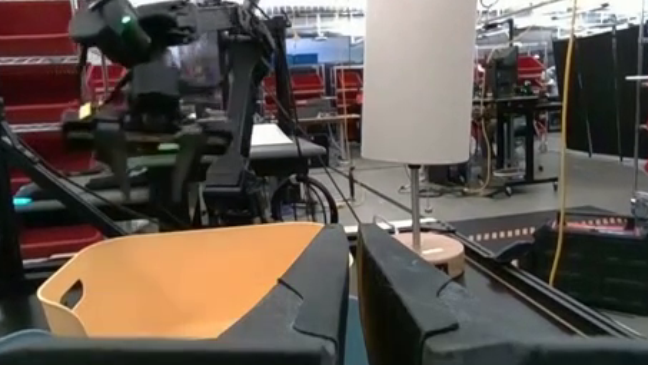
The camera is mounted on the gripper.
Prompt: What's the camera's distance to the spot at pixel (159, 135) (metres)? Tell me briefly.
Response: Approximately 0.49 m.

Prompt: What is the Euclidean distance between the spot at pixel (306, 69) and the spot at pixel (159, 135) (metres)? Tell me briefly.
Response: Just about 4.74 m.

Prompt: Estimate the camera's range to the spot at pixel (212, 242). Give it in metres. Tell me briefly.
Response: It's about 0.56 m away.

